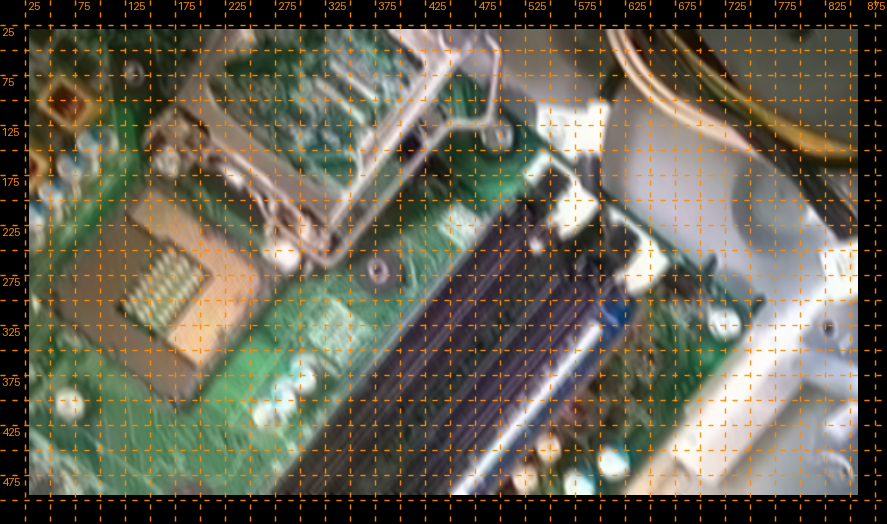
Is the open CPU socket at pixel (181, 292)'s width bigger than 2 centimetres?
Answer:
Yes
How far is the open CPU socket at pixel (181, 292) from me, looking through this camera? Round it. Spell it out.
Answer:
Twenty-one centimetres
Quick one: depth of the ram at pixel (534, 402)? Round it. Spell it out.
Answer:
Nineteen centimetres
